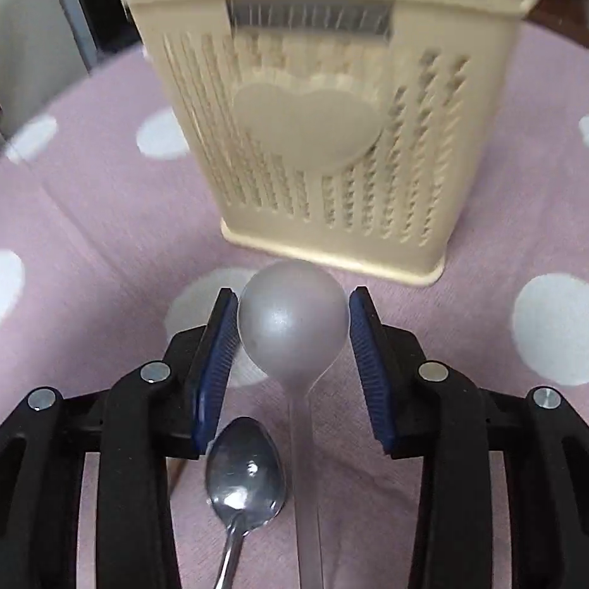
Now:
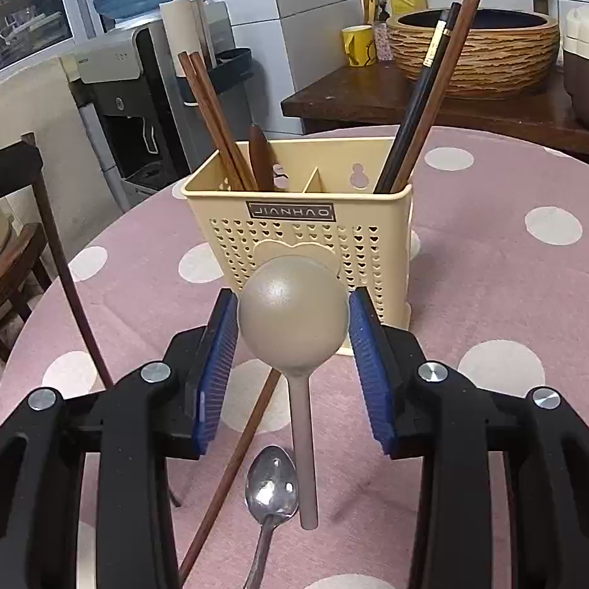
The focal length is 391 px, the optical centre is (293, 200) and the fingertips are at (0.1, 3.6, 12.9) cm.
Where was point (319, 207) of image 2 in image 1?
[360, 10]
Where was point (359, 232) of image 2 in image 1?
[427, 70]
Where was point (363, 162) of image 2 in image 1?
out of view
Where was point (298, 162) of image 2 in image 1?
out of view
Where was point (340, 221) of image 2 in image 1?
[397, 40]
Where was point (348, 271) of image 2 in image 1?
[394, 141]
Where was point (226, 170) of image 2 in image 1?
out of view
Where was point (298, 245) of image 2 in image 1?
[313, 85]
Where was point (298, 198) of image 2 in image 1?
out of view
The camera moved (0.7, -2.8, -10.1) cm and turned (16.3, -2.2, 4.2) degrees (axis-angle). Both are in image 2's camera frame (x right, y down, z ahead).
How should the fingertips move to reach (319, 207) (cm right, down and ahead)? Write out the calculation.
Same point in image 1: (360, 10)
Lens distortion: too large to triangulate
Depth ≈ 21.0 cm
Right of the camera = (x − centre x) × depth / focal length = (319 − 293) × 21.0 / 391 = 1.4 cm
Down from the camera = (y − centre y) × depth / focal length = (207 − 200) × 21.0 / 391 = 0.4 cm
From the fingertips = (right, down, depth) − fingertips = (1.4, 0.4, 21.0) − (0.1, 3.6, 12.9) = (1.3, -3.2, 8.1) cm
Is that point where the fingertips would close? no
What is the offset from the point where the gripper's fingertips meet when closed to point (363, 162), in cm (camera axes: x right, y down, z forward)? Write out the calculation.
Same point in image 1: out of view, so can't triangulate
Depth ≈ 26.1 cm
Right of the camera = (x − centre x) × depth / focal length = (363 − 293) × 26.1 / 391 = 4.7 cm
Down from the camera = (y − centre y) × depth / focal length = (162 − 200) × 26.1 / 391 = -2.5 cm
From the fingertips = (right, down, depth) − fingertips = (4.7, -2.5, 26.1) − (0.1, 3.6, 12.9) = (4.6, -6.1, 13.2) cm
Is that point where the fingertips would close? no
